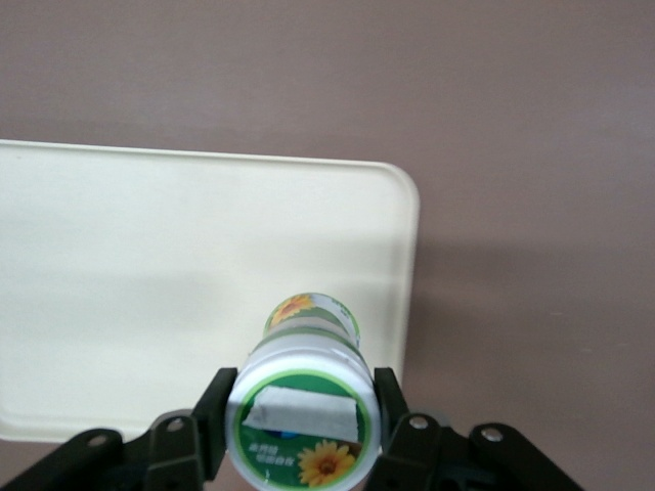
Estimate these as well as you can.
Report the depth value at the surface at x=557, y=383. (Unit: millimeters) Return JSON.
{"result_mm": 361}
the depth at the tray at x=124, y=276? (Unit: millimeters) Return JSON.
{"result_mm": 344}
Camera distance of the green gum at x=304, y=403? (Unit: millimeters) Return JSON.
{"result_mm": 127}
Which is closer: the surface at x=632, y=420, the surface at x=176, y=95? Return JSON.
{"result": "surface at x=176, y=95"}
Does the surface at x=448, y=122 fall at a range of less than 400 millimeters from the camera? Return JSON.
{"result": true}
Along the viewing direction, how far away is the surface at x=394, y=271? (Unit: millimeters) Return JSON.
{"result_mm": 341}
